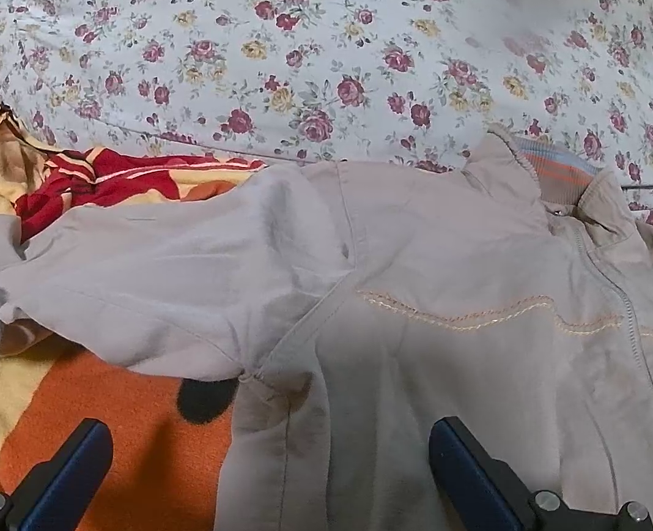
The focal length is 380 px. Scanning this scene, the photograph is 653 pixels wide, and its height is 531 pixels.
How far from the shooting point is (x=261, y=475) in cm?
10.0

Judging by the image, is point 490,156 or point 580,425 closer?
point 580,425

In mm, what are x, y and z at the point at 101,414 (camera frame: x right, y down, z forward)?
(-94, 62, 129)

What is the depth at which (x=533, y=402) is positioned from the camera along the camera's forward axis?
0.398 ft

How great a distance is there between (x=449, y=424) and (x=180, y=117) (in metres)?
0.368

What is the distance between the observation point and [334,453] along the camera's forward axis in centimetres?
10.5

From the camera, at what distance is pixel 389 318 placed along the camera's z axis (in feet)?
0.529

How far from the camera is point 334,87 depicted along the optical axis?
32.9cm

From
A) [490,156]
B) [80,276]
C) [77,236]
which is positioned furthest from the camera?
[490,156]

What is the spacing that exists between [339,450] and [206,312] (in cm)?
6.3

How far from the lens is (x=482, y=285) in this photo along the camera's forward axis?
201 millimetres

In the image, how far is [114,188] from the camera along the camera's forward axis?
31.9 cm

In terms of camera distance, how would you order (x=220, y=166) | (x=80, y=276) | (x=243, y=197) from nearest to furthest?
1. (x=80, y=276)
2. (x=243, y=197)
3. (x=220, y=166)

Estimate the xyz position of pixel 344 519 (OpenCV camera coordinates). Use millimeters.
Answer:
(8, 72, 90)

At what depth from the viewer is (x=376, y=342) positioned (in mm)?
146

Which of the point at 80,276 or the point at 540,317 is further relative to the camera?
the point at 540,317

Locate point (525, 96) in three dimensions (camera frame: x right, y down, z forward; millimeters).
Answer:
(203, -172, 311)

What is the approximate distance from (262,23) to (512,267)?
0.324 metres

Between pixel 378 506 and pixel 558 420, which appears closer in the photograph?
pixel 378 506

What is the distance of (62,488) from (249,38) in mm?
393

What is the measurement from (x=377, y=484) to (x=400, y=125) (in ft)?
1.012

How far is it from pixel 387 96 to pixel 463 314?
0.760 ft

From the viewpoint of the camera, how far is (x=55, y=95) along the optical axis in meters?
0.346
